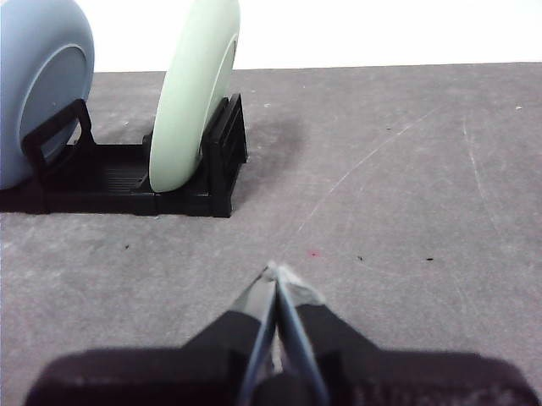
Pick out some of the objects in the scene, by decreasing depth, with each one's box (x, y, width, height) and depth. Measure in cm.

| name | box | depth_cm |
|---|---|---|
| black plastic dish rack | [0, 94, 247, 123] | 42.4 |
| blue plate | [0, 0, 94, 189] | 31.9 |
| light green plate | [149, 0, 91, 192] | 27.2 |

